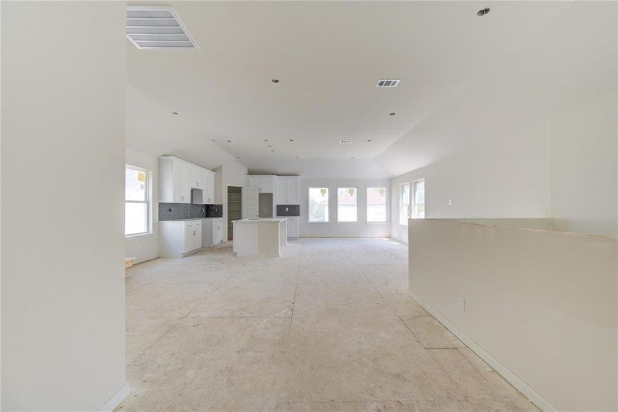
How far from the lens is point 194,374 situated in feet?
6.02

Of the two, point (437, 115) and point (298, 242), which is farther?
point (298, 242)

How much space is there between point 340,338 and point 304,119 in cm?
386

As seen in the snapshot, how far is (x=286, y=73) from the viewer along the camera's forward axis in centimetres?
306

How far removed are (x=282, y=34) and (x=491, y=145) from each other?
4.10m

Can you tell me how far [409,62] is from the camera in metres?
2.80

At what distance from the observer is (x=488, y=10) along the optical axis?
2061 mm

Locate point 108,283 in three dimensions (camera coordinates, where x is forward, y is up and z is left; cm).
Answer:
(145, -47, 121)

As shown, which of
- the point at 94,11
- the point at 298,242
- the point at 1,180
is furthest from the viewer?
the point at 298,242

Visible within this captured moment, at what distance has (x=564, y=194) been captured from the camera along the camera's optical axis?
3047 millimetres

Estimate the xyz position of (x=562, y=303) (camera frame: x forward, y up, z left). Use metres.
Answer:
(1.43, -0.58, -1.51)

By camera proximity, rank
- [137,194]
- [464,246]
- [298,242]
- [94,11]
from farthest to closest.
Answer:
[298,242]
[137,194]
[464,246]
[94,11]

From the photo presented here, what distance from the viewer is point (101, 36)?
1.41 metres

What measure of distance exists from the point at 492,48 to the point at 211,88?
3469 mm

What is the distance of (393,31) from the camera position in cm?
231

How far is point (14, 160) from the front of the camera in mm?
1011

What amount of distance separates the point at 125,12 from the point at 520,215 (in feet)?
16.9

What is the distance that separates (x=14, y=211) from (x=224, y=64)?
2534mm

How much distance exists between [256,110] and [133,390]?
3.97 meters

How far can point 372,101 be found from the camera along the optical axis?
3916mm

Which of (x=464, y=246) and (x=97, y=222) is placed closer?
(x=97, y=222)

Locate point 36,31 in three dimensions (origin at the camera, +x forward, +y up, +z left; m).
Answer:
(1.10, 0.80, 1.25)
